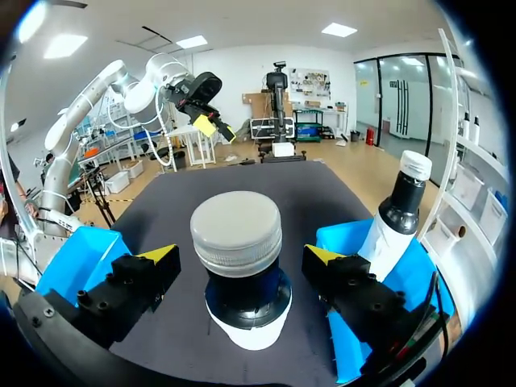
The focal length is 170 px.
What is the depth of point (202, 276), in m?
0.248
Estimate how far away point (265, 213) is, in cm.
7.1
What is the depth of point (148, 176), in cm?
270.8
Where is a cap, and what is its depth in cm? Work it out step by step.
Pixel: (235, 227)
Opposite edges: (193, 241), (281, 227)
Size in the image = √((281 − 193)² + (241 − 227)²) = 89 px
True size ≈ 3.6 cm
Depth = focal length × true size ÷ size in the image = 170 × 3.6 ÷ 89 = 6.9 cm
